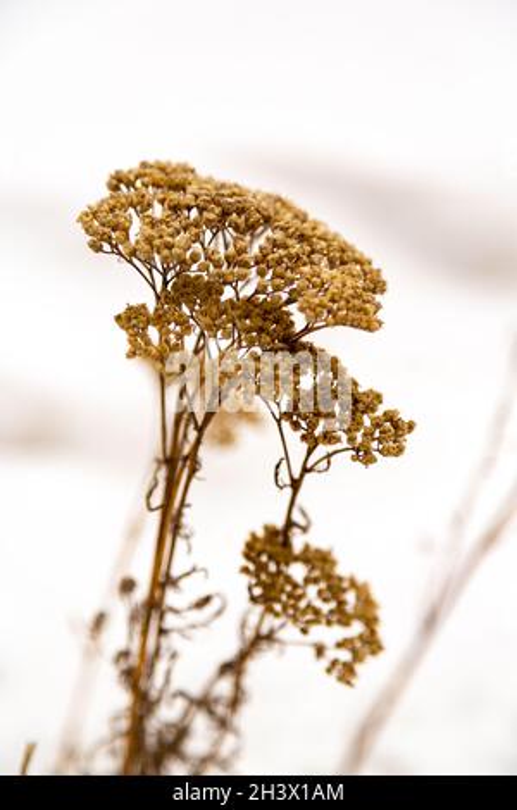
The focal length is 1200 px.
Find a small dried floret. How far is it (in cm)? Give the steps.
Location: (314, 598)
Edge pixels: (250, 536), (369, 655)
Apparent span = √((369 - 250)² + (655 - 536)²) = 168 px
True span ≈ 3.7 cm
Depth = focal length · true span / apparent span = 1200 · 3.7 / 168 = 26.4 cm
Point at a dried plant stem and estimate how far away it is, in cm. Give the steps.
Location: (161, 559)
Edge pixels: (130, 772), (181, 393)
Apparent span = √((181 - 130)² + (772 - 393)²) = 382 px
True span ≈ 8.4 cm
Depth = focal length · true span / apparent span = 1200 · 8.4 / 382 = 26.4 cm
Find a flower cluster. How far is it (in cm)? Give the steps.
Location: (228, 262)
Edge pixels: (80, 218), (376, 307)
Apparent span = √((376 - 80)² + (307 - 218)²) = 309 px
True span ≈ 6.2 cm
Depth = focal length · true span / apparent span = 1200 · 6.2 / 309 = 24.1 cm
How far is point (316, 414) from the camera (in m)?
0.241
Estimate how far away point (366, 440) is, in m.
0.242
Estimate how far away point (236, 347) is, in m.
0.241
